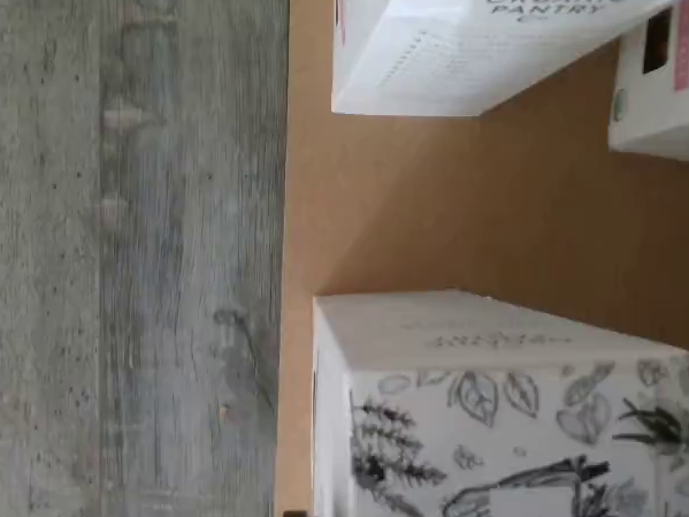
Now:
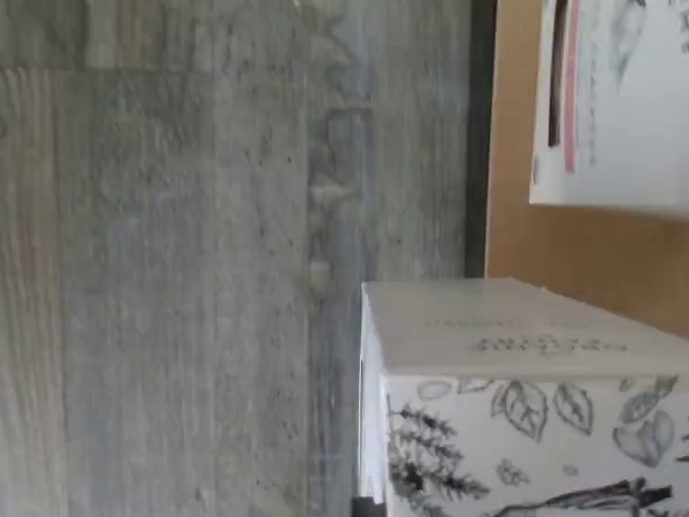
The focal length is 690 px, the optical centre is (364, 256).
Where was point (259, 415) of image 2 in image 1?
[39, 377]
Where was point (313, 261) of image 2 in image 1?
[106, 197]
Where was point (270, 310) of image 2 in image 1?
[54, 253]
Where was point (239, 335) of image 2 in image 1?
[15, 282]
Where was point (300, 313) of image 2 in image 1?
[91, 257]
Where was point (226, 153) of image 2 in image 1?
[0, 67]
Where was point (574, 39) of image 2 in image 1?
out of view
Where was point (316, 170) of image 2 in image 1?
[110, 92]
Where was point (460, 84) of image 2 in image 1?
[278, 1]
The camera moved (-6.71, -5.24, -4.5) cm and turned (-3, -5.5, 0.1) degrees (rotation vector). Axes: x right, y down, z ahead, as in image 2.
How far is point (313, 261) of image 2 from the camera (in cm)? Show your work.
Same point in image 1: (106, 197)
Lens distortion: small
Without the rotation = (106, 197) rotated by (3, 5.5, -0.1) degrees = (178, 163)
Parallax in x = 178 - 313 = -135 px
Pixels from centre = 178 - 364 = -186 px
Depth = (focal length * move right - pixels from centre * move ahead) / parallax = (690 * (-6.71) - (-186) * (-4.5)) / (-135) = (-4629.9 - 837) / (-135) = -5466.9 / (-135) = 40.5 cm
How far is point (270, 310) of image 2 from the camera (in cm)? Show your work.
Same point in image 1: (54, 253)
Lens distortion: small
Without the rotation = (54, 253) rotated by (3, 5.5, -0.1) degrees = (130, 218)
Parallax in x = 130 - 270 = -140 px
Pixels from centre = 130 - 364 = -234 px
Depth = (focal length * move right - pixels from centre * move ahead) / parallax = (690 * (-6.71) - (-234) * (-4.5)) / (-140) = (-4629.9 - 1053) / (-140) = -5682.9 / (-140) = 40.6 cm
